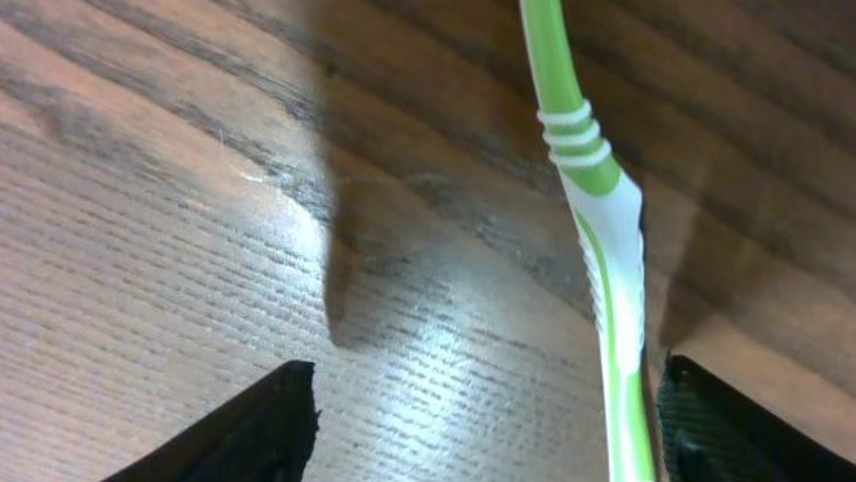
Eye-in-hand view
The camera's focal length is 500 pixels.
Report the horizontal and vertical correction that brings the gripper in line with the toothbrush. right by 2.3 centimeters, up by 3.6 centimeters
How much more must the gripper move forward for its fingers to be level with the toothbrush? 0.9 centimeters
